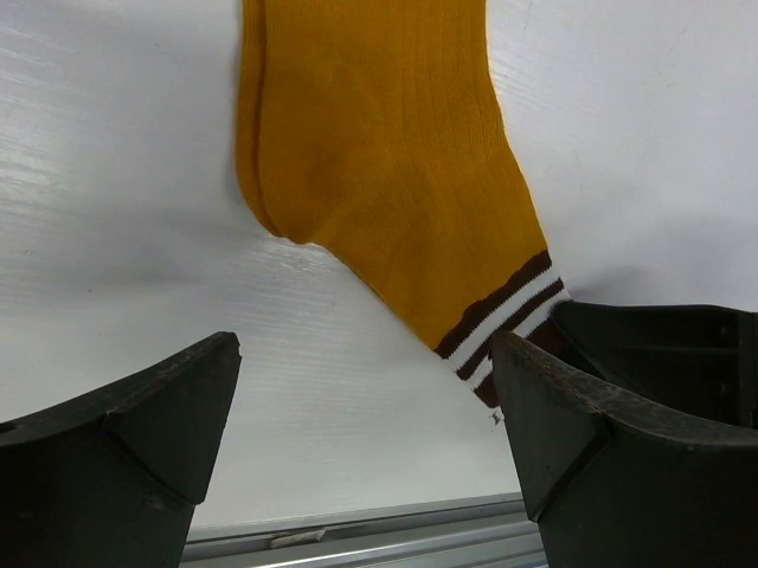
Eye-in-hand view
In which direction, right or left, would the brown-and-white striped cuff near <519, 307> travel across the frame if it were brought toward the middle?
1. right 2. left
2. left
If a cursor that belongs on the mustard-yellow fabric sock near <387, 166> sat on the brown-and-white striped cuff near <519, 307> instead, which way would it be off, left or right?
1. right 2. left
1. right
